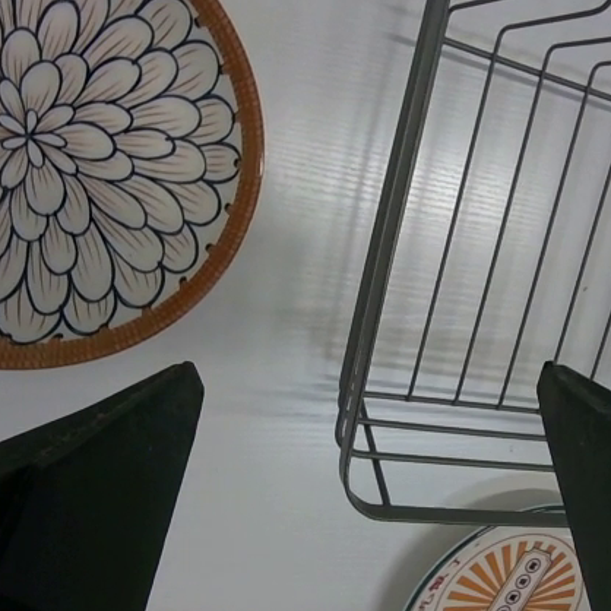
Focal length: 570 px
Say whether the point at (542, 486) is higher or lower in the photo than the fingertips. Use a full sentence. The point at (542, 486) is lower in the photo.
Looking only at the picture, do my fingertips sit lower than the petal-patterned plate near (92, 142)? Yes.
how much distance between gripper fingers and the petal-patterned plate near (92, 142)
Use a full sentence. From the fingertips, the distance to the petal-patterned plate near (92, 142) comes to 20.1 cm.
